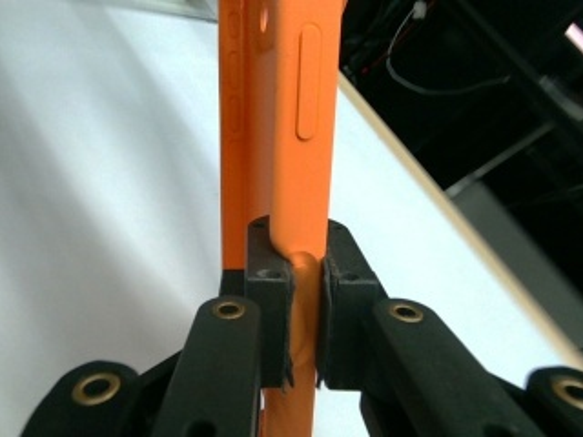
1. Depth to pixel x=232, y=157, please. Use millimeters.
~118 millimeters.
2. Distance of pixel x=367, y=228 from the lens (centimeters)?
~29.5 centimeters.
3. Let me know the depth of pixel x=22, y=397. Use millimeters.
~113 millimeters.
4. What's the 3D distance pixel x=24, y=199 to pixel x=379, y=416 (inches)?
~5.8 inches.
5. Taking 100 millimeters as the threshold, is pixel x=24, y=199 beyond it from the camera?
Yes.
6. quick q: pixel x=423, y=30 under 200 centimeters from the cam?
Yes.
